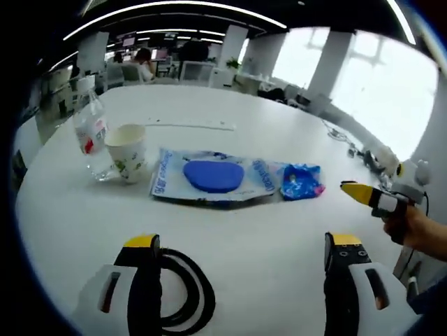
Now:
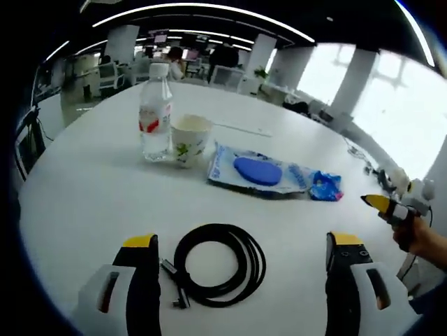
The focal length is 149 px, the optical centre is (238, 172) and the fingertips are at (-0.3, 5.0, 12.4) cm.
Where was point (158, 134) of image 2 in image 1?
[96, 153]
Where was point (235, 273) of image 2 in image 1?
[185, 301]
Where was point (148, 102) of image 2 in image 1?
[85, 120]
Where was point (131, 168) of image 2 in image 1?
[81, 192]
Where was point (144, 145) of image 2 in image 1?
[90, 165]
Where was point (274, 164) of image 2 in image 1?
[235, 162]
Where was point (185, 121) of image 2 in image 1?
[119, 134]
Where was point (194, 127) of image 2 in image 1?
[127, 138]
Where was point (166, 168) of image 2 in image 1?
[113, 186]
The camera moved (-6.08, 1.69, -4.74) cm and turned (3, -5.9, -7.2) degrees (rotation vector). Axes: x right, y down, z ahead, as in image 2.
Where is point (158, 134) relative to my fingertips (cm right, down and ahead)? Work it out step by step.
Match in image 1: (96, 153)
Lens distortion: too large to triangulate
Estimated depth ≈ 21.5 cm
Right of the camera ≈ -13.3 cm
Down from the camera ≈ -6.3 cm
From the fingertips = (right, down, depth) - fingertips = (-13.3, -6.3, 21.5) - (-0.3, 5.0, 12.4) = (-13.0, -11.3, 9.1) cm
Between the fingers? no
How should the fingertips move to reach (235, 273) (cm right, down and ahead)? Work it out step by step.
Match in image 1: (185, 301)
Lens distortion: too large to triangulate
Estimated depth ≈ 15.4 cm
Right of the camera ≈ -0.4 cm
Down from the camera ≈ 12.5 cm
From the fingertips = (right, down, depth) - fingertips = (-0.4, 12.5, 15.4) - (-0.3, 5.0, 12.4) = (-0.1, 7.5, 3.0) cm
Between the fingers? no
